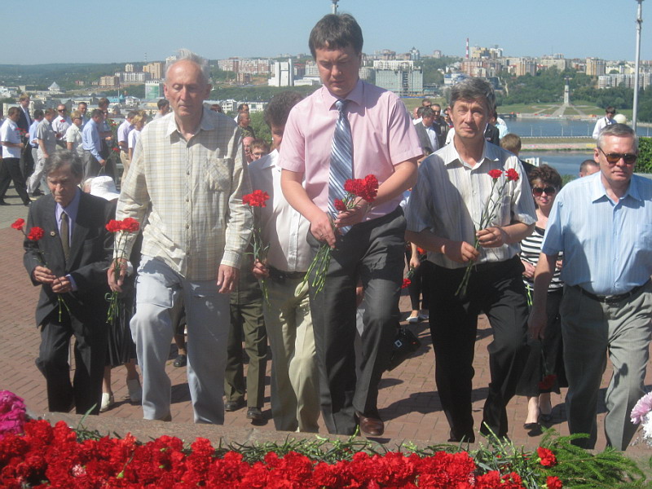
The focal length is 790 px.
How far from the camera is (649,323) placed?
421 cm

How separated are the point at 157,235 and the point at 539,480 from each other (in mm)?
2298

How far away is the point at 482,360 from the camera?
23.5ft

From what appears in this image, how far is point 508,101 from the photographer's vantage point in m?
45.0

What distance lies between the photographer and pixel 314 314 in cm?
416

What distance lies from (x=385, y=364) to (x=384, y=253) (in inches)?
22.9

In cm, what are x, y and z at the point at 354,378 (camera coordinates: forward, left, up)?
(417, -15, -70)

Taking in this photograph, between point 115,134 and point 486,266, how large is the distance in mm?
17311

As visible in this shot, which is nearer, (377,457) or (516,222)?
(377,457)

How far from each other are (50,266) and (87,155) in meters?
2.27

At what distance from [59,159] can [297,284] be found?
1.65m

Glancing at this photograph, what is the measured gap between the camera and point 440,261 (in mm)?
4363

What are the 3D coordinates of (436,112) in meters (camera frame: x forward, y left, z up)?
(16.45, -2.29, 2.73)

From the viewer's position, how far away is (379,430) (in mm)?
4180

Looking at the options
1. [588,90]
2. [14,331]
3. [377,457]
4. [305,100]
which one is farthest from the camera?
[588,90]

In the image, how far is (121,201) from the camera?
14.4ft

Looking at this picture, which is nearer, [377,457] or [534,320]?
[377,457]

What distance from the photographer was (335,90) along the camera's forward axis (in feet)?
13.3

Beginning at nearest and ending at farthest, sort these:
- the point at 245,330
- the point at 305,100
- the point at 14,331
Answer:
the point at 305,100, the point at 245,330, the point at 14,331

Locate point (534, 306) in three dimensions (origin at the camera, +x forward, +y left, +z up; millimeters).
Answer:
(4391, -1151, -340)

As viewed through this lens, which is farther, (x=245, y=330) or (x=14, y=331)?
(x=14, y=331)

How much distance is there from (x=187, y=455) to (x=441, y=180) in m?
2.03

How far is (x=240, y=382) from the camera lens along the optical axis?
6.14 meters
